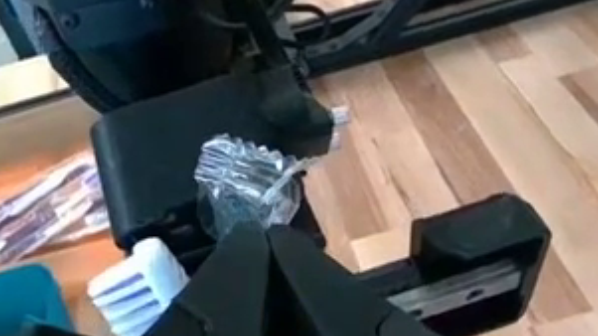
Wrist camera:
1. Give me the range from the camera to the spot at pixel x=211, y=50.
21.6 centimetres
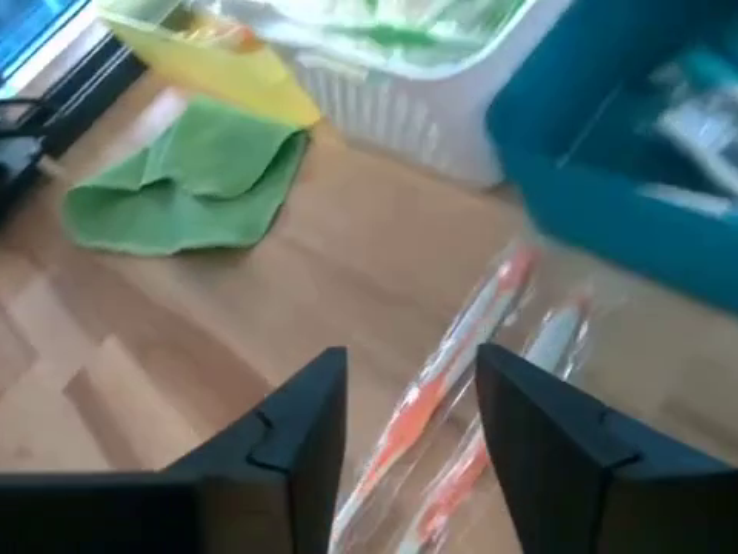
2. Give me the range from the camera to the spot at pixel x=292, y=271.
28.0 centimetres
